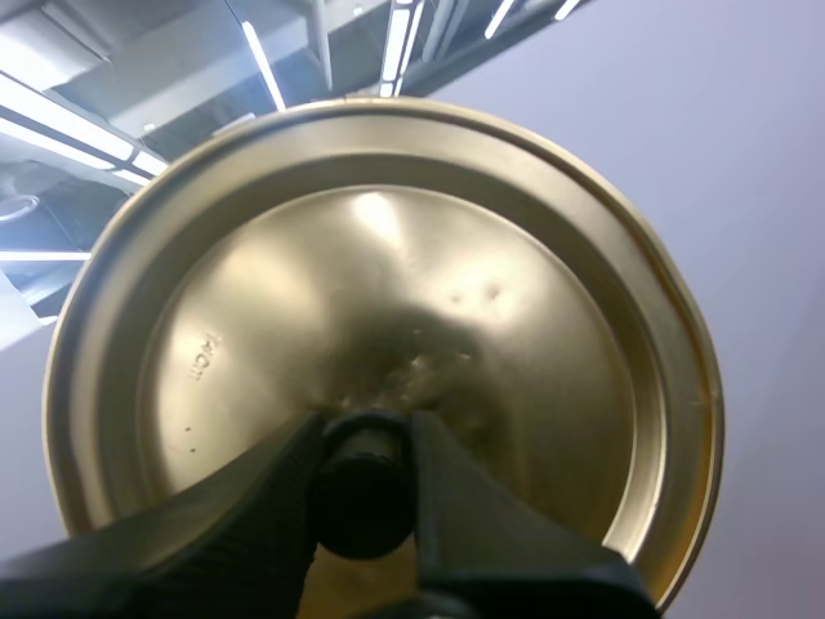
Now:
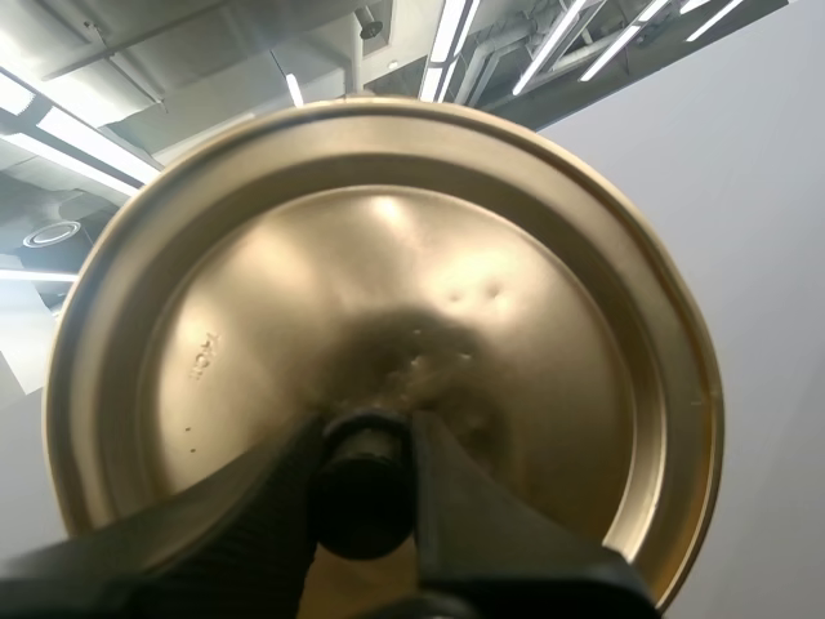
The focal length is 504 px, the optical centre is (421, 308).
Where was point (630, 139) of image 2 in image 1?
[610, 60]
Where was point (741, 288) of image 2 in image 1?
[733, 214]
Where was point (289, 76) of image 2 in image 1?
[246, 25]
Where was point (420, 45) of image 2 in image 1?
out of view
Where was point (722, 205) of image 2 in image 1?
[711, 126]
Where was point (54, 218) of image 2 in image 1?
[10, 193]
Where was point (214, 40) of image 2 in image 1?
out of view
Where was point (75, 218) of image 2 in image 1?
[33, 192]
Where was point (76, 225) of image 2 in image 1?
[35, 199]
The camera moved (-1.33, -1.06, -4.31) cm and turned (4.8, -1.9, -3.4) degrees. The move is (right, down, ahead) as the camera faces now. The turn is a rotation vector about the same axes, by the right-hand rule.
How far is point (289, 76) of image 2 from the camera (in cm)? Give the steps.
Same point in image 1: (246, 25)
Lens distortion: small
With the camera's turn undone = (246, 25) rotated by (-4.8, 1.9, 3.4) degrees = (286, 72)
Parallax in y = 72 − 76 = -4 px, too small to triangulate
Depth ≈ 363.6 cm
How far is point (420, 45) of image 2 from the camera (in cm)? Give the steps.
Same point in image 1: out of view, so can't triangulate
Depth ≈ 384.0 cm
